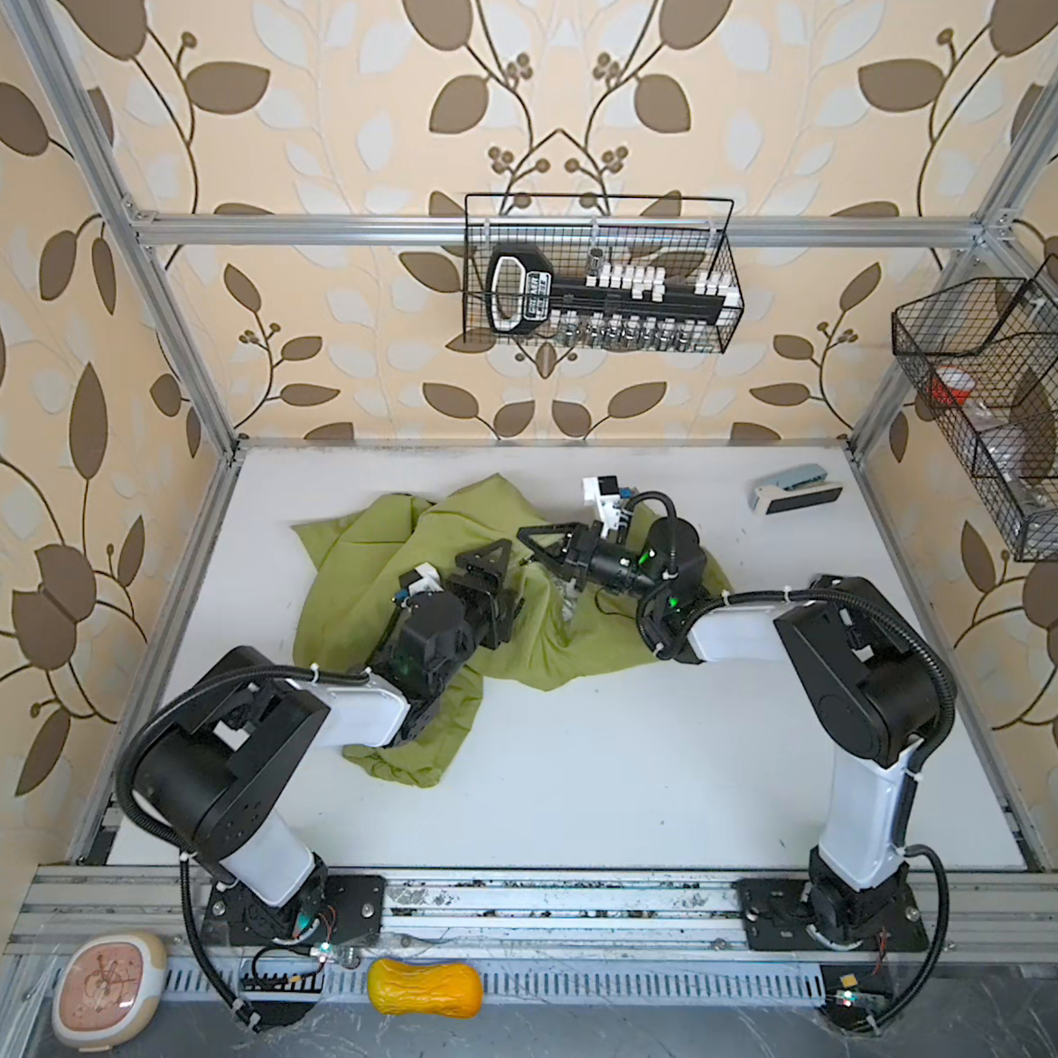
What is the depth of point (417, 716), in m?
0.693
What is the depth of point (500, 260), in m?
0.815
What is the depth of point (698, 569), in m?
0.739
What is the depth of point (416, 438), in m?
1.259
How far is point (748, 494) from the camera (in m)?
1.141
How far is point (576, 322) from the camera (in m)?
0.880
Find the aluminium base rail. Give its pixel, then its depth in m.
(172, 909), 0.766 m
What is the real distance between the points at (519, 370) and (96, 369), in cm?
62.8
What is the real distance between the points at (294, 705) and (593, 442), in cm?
88.7
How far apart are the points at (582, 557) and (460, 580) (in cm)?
14.9
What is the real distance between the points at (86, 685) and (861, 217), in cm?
122.6
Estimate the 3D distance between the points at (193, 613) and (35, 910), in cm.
39.9
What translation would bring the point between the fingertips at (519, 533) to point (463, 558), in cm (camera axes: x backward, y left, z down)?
4.7, 7.0, 2.9
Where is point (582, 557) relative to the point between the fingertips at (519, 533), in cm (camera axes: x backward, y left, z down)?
7.4, -7.3, 2.5
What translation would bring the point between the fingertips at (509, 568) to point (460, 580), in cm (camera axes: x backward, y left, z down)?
9.0, 6.0, 0.6
